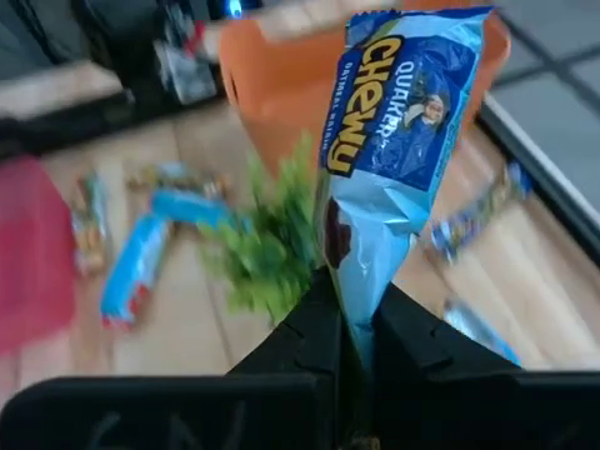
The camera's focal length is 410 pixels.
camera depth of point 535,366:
33 centimetres.
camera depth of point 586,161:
141 centimetres.
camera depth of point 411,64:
9 centimetres.
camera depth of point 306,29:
62 centimetres.
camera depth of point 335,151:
9 centimetres.
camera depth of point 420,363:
6 centimetres.
